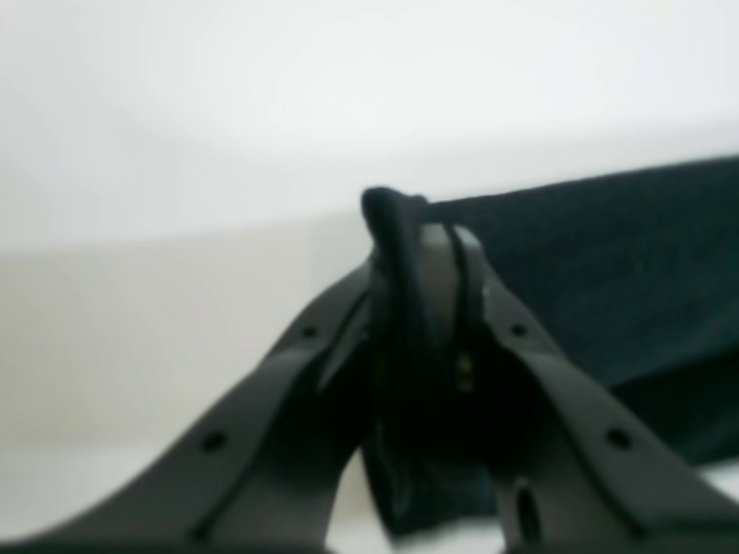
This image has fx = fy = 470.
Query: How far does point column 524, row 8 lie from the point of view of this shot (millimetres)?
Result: 194mm
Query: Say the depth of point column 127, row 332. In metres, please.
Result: 0.209m
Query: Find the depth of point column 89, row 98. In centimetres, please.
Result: 20.9cm
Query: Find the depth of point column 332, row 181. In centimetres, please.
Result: 20.1cm
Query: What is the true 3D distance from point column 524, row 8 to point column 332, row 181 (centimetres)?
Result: 10.9cm
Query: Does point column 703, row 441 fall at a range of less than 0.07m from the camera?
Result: Nope
